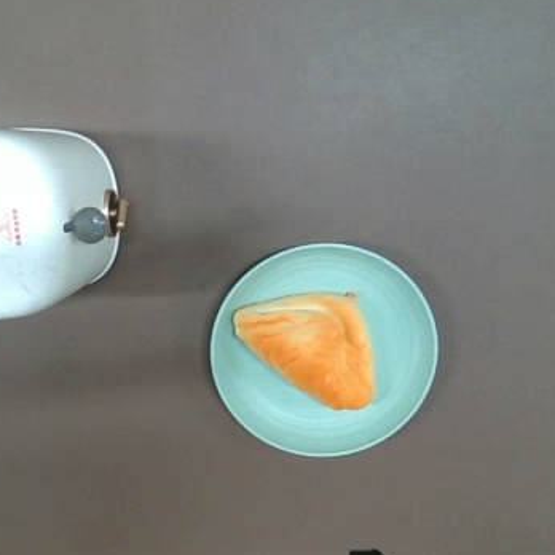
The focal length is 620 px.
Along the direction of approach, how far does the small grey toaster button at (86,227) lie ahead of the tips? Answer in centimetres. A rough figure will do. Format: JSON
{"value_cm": 27}

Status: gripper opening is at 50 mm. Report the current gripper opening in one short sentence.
The gripper opening is at 50 mm.

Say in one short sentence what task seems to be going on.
It looks like a robot or gripper is about to handle food on a table, perhaps moving bread between a plate and a toaster.

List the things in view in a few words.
A piece of bread, a pale green plate, part of a white appliance.

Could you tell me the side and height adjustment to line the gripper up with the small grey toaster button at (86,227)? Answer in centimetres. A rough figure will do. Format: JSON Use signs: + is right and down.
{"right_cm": -8, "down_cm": -9}

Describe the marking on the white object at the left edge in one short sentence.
It has small red printed marks that look like a logo and characters.

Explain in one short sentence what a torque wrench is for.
A torque wrench tightens a bolt or nut to a set amount of turning force.

